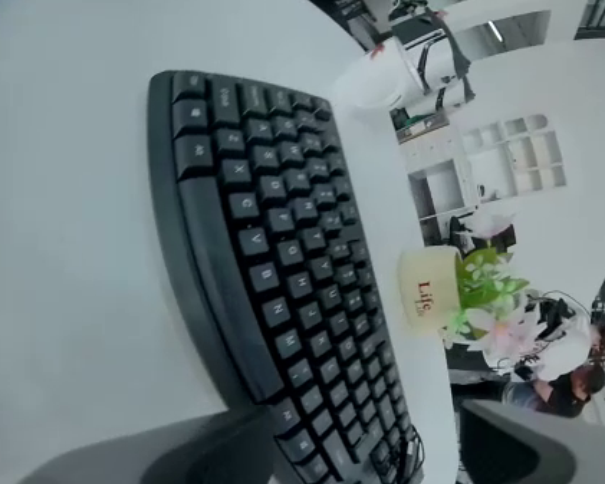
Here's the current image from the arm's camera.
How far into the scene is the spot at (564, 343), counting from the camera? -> 49 cm.
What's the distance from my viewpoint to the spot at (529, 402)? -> 65 cm.
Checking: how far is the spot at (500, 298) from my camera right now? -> 15 cm.
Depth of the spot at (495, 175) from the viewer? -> 197 cm.
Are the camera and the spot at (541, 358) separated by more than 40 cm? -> Yes.
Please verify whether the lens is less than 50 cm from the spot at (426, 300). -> Yes.
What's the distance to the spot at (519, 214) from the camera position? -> 180 cm.
